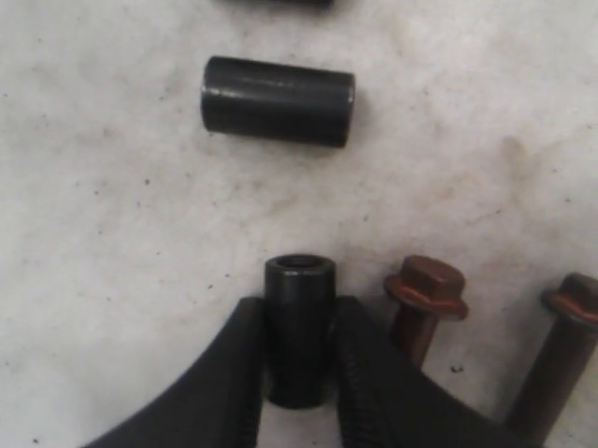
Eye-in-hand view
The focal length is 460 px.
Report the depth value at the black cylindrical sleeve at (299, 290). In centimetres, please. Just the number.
10.4
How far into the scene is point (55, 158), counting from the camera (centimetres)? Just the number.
12.1
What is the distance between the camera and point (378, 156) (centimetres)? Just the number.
11.7
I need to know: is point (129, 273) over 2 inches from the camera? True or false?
True
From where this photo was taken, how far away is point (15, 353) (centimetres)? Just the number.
12.8
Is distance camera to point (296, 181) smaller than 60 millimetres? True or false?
False
